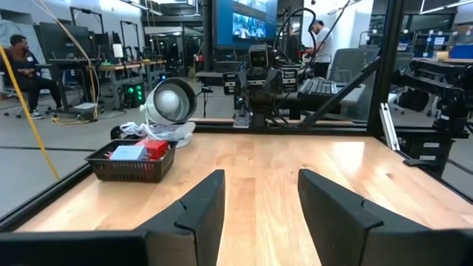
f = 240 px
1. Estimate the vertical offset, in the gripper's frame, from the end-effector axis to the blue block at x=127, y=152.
In the gripper's frame, the vertical correction needed to align with the blue block at x=127, y=152 is 5.3 inches down.
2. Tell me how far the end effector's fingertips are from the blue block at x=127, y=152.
The blue block at x=127, y=152 lies roughly 16.7 inches from the fingertips.
